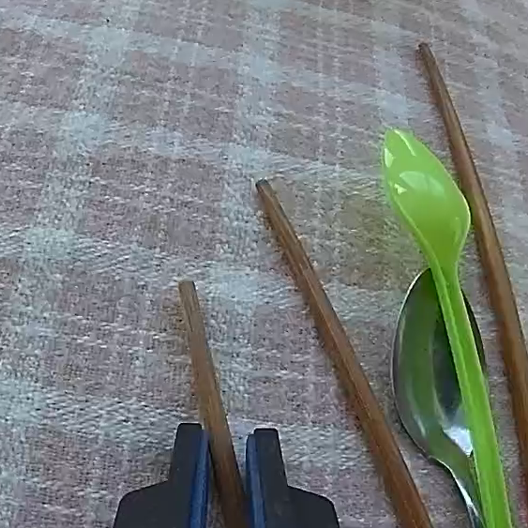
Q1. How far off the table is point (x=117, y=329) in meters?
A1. 0.000

